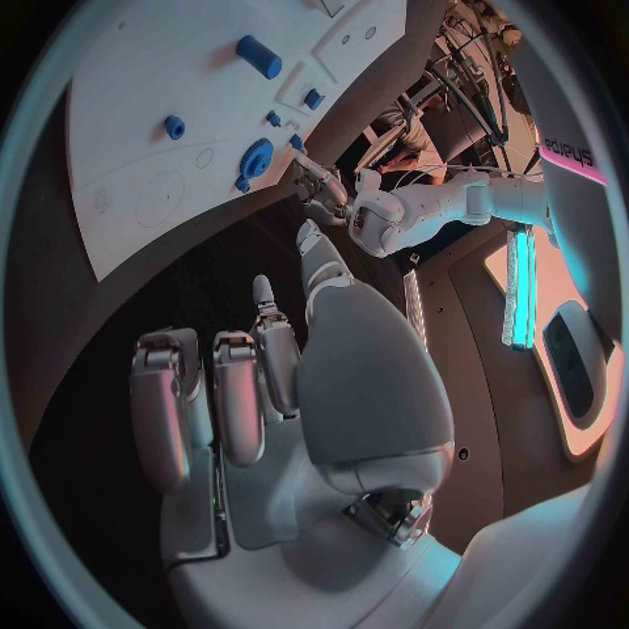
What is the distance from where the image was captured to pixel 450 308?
1503 millimetres

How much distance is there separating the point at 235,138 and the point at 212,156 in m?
0.033

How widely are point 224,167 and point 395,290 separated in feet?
7.553

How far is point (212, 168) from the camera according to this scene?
174 millimetres

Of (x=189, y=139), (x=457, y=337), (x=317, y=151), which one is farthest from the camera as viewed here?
(x=457, y=337)

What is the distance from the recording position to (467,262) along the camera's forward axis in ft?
5.456

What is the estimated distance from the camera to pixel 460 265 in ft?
5.672

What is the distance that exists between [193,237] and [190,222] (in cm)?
4.5

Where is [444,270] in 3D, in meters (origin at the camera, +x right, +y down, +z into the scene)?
(1.796, -0.467, 1.922)

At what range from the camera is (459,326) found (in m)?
1.286

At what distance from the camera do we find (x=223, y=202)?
0.843 ft

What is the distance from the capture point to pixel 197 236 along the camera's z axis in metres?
0.270

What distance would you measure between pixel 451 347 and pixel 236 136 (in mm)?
1763

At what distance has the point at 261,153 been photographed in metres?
0.216

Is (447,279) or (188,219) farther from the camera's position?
(447,279)

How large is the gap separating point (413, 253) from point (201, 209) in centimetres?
289.4

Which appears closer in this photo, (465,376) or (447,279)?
(465,376)

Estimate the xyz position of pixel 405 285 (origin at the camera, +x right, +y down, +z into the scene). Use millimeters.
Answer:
(1457, -359, 2453)

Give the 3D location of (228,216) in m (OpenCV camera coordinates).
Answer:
(-0.170, -0.163, 0.325)

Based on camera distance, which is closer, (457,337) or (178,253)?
(178,253)

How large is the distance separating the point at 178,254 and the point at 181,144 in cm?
19.7

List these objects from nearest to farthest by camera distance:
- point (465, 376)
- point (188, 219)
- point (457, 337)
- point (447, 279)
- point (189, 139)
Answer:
point (189, 139), point (188, 219), point (465, 376), point (457, 337), point (447, 279)

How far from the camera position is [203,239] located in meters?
0.297
